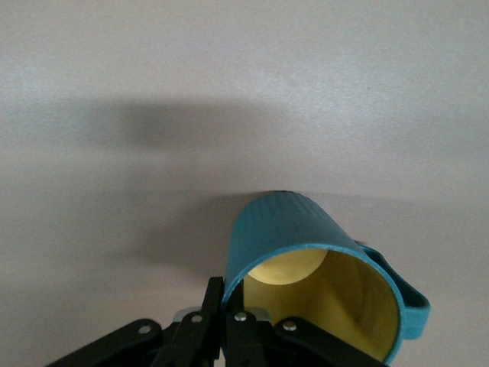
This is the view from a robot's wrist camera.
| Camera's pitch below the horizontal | 77 deg |
